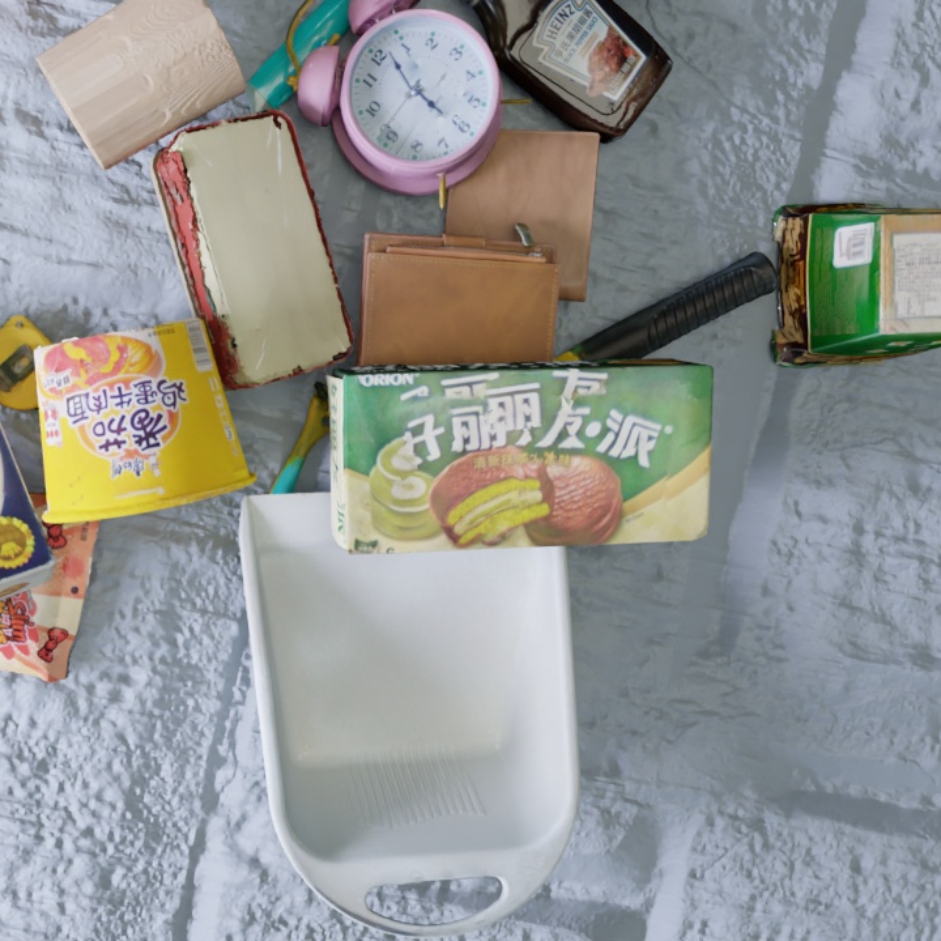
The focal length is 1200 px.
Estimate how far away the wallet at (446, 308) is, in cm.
79.2
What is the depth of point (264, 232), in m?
0.738
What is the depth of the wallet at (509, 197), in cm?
82.2
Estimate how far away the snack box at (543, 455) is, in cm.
76.9
